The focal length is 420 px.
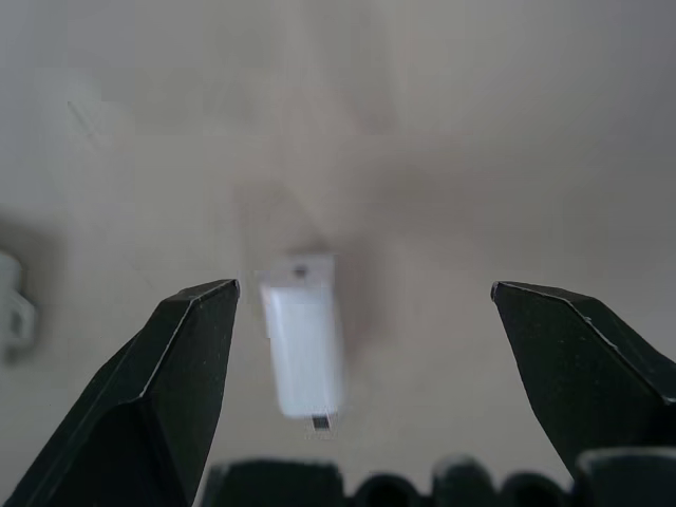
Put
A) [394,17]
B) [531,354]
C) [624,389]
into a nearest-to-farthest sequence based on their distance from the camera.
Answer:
[624,389] → [531,354] → [394,17]

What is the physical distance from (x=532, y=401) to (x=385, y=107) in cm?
11.1

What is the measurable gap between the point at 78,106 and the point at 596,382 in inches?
7.08

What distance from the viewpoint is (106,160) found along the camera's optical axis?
15.9 cm

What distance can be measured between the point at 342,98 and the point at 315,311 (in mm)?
78

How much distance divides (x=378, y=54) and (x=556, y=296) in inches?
4.29

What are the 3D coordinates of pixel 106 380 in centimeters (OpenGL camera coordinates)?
(-3.4, -1.9, -6.2)

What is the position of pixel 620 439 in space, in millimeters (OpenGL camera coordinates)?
(44, -29, -64)

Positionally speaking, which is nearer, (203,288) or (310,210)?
(203,288)

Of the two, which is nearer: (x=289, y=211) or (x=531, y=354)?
(x=531, y=354)

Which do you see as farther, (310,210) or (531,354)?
(310,210)

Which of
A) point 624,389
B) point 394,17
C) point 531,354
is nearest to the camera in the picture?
point 624,389

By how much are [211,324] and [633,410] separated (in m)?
0.074

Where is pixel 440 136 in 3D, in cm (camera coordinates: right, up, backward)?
(4.0, 4.3, -15.5)

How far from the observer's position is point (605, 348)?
6.6 cm

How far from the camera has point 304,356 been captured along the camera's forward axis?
5.73 inches

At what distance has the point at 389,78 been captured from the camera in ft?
0.496

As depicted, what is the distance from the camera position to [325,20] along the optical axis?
0.481 ft

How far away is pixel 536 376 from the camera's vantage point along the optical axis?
0.279ft

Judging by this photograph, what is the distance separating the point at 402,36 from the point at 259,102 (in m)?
0.057

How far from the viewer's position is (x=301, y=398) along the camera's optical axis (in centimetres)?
14.9

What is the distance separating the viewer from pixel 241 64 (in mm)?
151

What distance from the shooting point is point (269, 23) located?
0.147 meters
